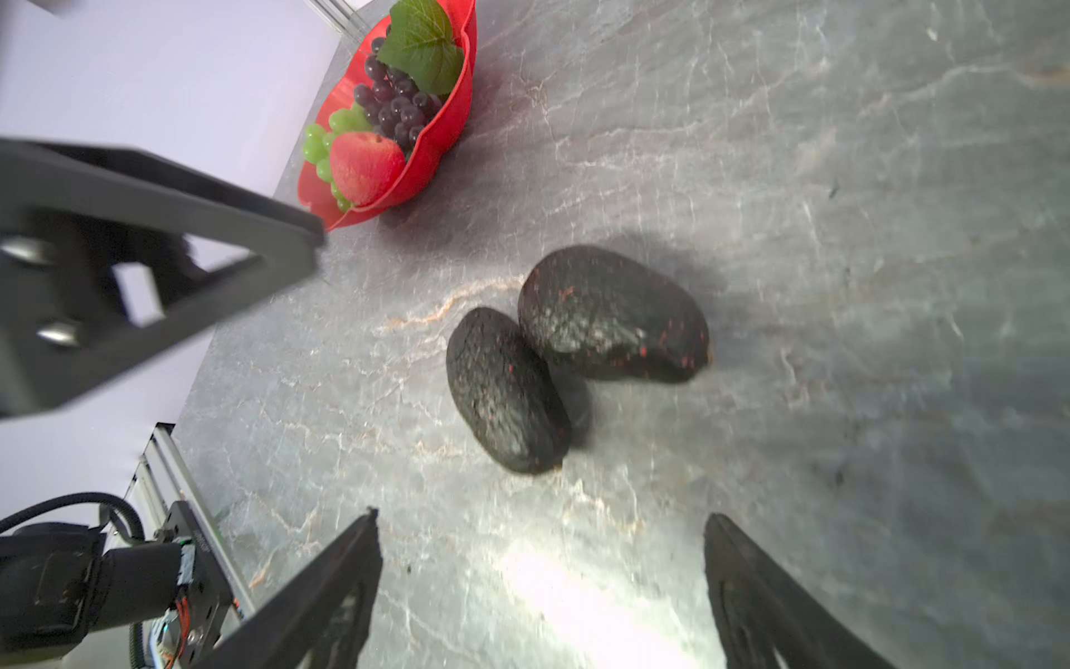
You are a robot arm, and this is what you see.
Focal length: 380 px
1. Which side of the green leaf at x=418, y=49 is the inner side, facing the dark bumpy avocado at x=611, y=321, in the image, right or left?
Right.
2. If the green leaf is dragged toward the dark bumpy avocado, which side of the green leaf leads, left or right?
Right.
3. With one ping from a sonar on the camera, would it pick up the echo off the dark bumpy avocado after the one off the green leaf?
No.
4. Should the photographer's focus distance for the dark bumpy avocado be set nearer or farther compared with that for the green leaf?
Nearer.
